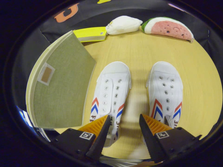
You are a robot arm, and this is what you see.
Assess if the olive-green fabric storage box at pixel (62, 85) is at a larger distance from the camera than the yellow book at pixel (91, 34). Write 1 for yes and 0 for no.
0

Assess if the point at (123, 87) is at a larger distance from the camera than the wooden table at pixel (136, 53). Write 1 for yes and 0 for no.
0

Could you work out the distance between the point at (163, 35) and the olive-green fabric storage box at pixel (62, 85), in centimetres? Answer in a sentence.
The point at (163, 35) and the olive-green fabric storage box at pixel (62, 85) sit about 48.1 centimetres from each other.

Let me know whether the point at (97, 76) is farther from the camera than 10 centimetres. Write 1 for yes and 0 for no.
1

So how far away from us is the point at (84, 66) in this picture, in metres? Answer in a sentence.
The point at (84, 66) appears at a camera distance of 0.224 metres.

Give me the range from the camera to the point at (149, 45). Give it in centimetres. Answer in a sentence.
The camera sees the point at (149, 45) at a depth of 23.6 centimetres.

